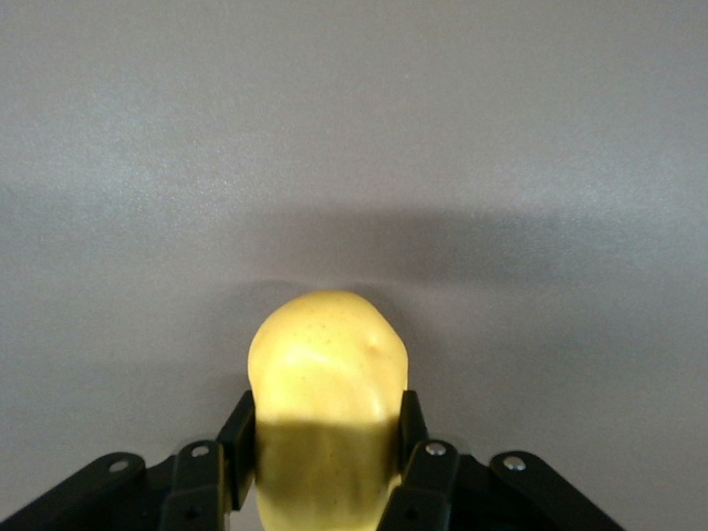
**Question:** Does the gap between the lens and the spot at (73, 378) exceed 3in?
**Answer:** Yes.

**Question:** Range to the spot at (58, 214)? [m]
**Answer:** About 0.167m.

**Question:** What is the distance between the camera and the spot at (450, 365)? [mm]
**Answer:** About 183mm.

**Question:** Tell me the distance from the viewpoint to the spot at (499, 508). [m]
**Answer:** About 0.102m.

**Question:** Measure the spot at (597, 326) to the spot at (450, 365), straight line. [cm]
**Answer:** About 6.6cm.

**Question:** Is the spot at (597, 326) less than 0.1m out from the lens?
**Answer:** No.

